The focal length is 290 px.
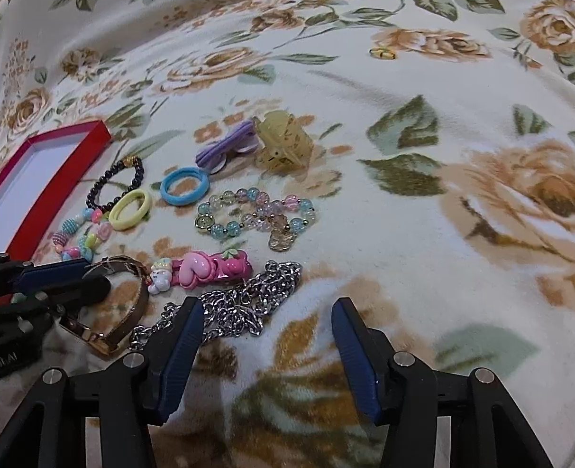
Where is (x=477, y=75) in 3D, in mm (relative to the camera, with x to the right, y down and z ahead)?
(199, -159, 220)

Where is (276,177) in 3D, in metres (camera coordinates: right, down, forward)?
(-0.007, -0.036, 0.185)

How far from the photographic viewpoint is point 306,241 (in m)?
0.149

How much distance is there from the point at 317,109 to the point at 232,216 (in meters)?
0.116

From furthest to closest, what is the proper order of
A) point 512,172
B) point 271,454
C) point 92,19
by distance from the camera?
point 92,19, point 512,172, point 271,454

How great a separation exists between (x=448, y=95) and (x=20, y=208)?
0.481m

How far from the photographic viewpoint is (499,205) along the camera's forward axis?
0.132m

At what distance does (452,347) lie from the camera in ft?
0.339

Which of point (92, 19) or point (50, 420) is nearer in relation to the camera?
point (50, 420)

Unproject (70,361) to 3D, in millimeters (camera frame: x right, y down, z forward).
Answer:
(-125, 77, 124)

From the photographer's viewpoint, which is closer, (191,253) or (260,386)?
(260,386)

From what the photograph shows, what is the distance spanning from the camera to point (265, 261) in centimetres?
14.8

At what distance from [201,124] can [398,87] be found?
17.8 centimetres

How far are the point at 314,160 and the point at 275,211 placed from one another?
48 mm

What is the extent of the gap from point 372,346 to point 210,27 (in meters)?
0.523

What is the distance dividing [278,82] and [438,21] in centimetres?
31.6

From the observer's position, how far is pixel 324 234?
150mm

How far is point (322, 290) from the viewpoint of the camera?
130 millimetres

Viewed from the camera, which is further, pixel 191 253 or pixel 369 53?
pixel 369 53

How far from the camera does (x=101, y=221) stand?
0.196 m

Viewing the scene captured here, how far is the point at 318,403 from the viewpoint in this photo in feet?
0.329

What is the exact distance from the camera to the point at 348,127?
0.655 ft

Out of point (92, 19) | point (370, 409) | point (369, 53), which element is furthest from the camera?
point (92, 19)
